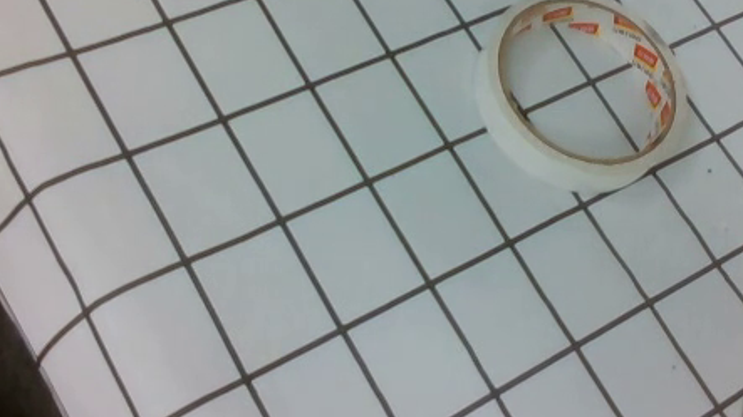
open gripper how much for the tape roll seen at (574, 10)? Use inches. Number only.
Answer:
3.4
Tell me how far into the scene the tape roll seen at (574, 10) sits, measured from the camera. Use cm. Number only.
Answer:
43.8
